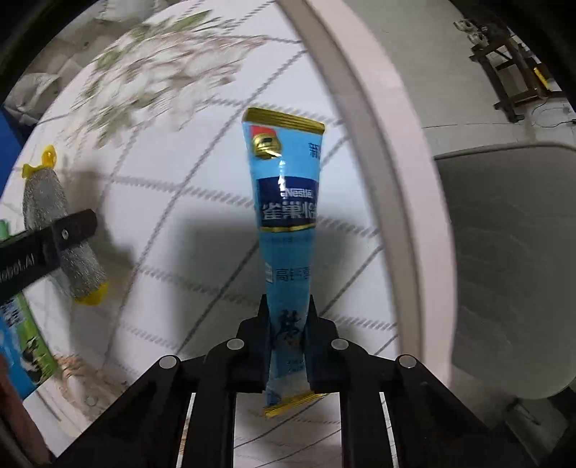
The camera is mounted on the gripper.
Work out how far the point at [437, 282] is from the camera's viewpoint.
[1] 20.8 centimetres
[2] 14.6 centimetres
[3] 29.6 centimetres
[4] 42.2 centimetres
[2]
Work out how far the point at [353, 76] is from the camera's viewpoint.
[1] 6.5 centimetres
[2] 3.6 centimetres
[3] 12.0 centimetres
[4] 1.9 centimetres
[3]
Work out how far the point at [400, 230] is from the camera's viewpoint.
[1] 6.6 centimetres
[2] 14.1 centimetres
[2]
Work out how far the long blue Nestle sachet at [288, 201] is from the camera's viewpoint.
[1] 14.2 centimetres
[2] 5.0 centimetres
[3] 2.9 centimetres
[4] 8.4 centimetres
[4]
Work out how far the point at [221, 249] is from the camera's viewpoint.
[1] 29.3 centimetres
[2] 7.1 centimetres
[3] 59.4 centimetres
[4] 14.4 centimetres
[4]
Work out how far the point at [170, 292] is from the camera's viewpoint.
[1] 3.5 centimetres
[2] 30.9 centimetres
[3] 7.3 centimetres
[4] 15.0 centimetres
[4]
